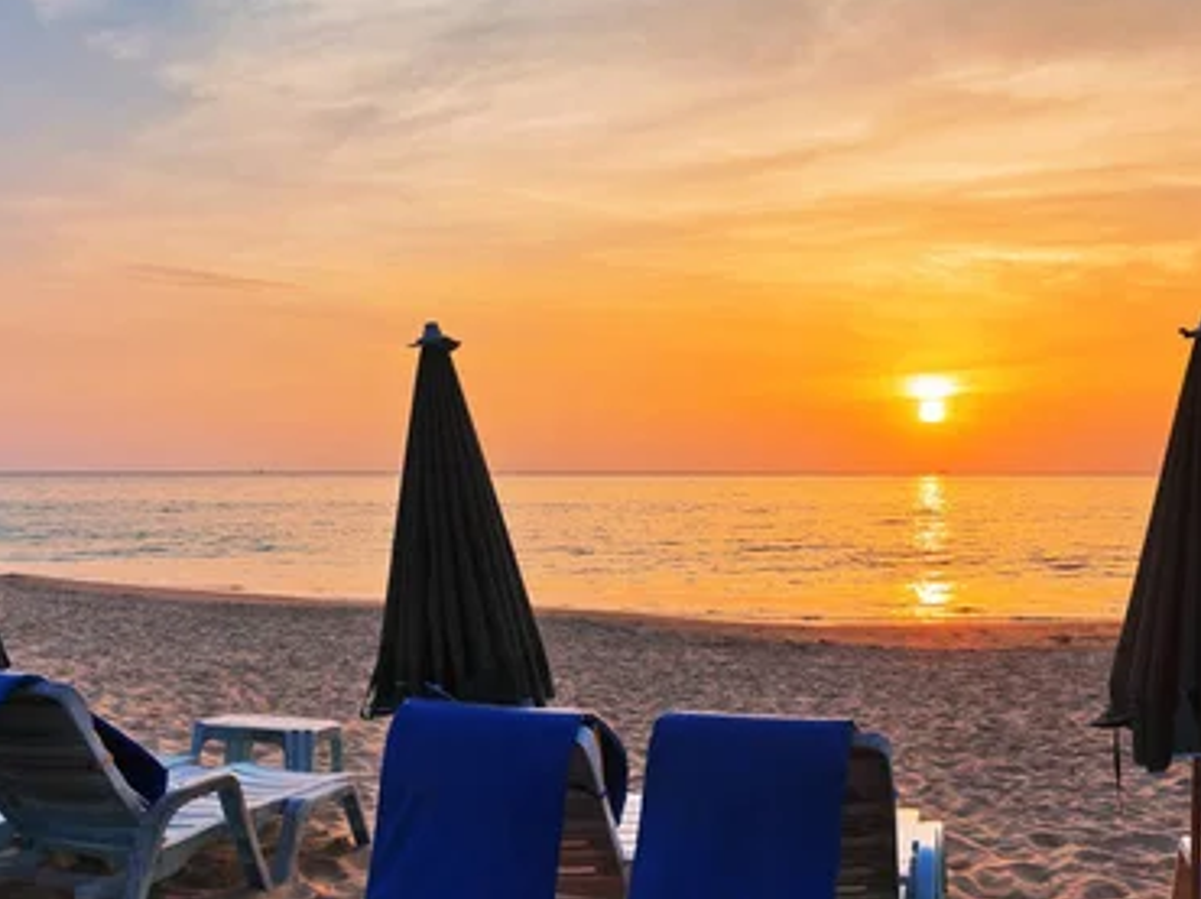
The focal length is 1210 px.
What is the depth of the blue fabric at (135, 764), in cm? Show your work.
Endpoints: (91, 719), (165, 793)
True size ~ 37.6 cm
Size in the image = sqrt((165 - 91)**2 + (793 - 719)**2) = 105 px
Distance = focal length * true size / size in the image = 1210 * 37.6 / 105 = 433.3 cm
